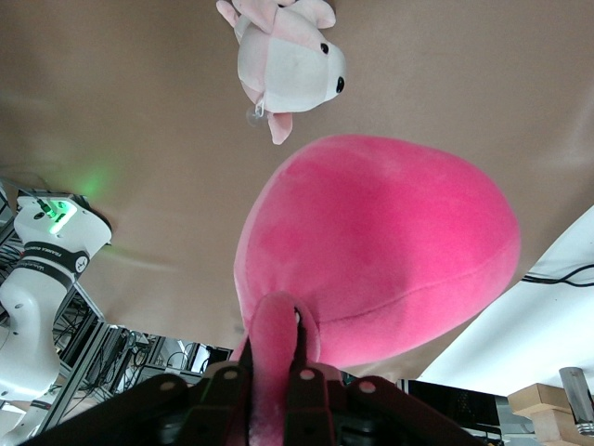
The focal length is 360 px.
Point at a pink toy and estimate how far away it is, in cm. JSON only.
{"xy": [290, 69], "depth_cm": 34.3}
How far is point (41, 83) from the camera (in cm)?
58.3
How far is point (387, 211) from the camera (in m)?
0.176
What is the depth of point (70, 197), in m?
0.801
